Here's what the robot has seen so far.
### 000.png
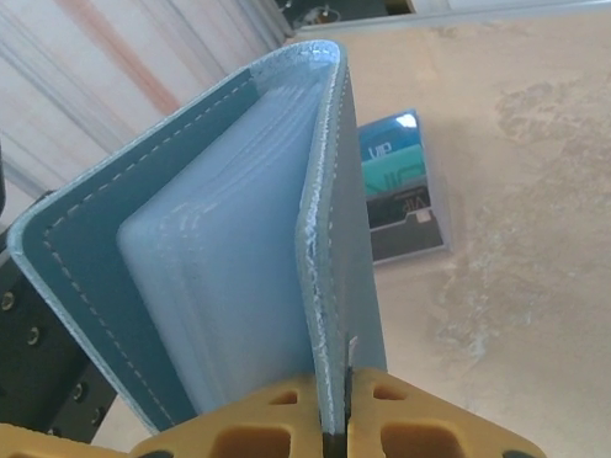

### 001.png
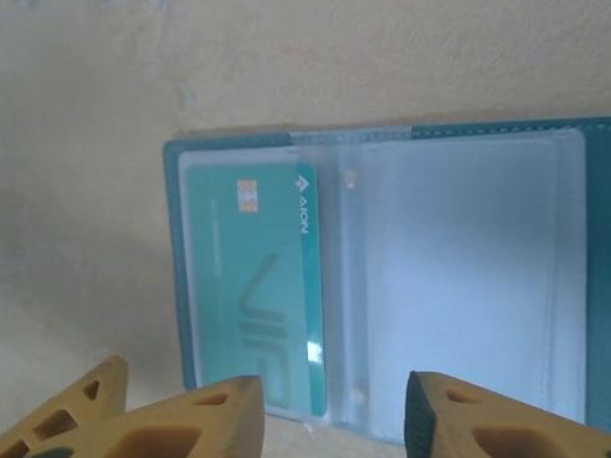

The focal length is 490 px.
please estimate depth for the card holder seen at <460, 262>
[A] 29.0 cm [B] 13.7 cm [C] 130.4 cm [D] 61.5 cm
[B]
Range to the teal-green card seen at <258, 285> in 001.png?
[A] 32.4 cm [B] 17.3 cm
[B]
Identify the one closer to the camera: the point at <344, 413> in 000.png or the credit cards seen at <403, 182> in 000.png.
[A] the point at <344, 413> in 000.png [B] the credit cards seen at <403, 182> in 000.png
[A]
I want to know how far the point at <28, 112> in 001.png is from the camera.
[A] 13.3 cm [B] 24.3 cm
[B]
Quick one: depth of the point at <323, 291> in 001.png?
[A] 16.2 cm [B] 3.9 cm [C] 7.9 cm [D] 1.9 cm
[A]
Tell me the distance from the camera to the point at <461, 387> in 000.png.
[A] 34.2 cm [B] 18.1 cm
[A]
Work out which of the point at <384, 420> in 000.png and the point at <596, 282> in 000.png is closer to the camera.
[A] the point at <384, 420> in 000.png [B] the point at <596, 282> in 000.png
[A]
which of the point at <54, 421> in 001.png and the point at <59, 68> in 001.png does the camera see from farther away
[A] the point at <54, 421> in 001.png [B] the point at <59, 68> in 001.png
[B]
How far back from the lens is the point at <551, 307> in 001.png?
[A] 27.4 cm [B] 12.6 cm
[B]
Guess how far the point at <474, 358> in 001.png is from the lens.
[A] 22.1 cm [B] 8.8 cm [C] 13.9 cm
[C]
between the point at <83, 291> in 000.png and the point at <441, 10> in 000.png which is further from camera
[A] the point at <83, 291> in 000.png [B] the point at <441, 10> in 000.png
[B]
